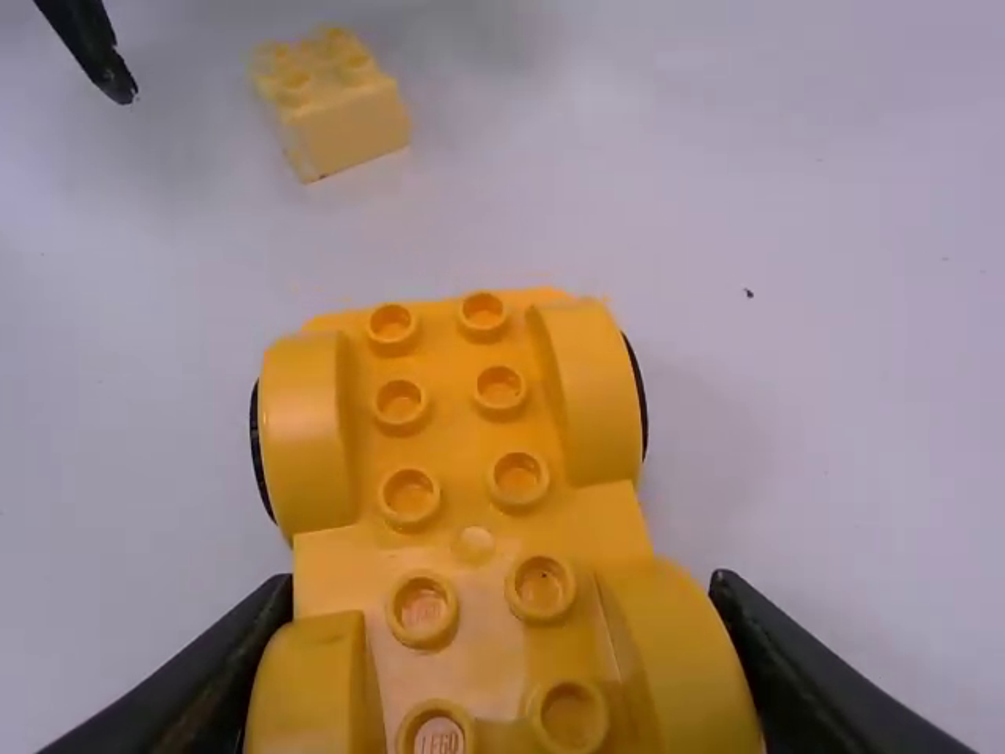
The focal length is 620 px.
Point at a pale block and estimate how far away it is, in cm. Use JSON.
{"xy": [333, 107], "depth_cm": 15.8}
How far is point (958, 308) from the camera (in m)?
0.14
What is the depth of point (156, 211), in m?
0.17
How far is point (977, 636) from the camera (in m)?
0.10
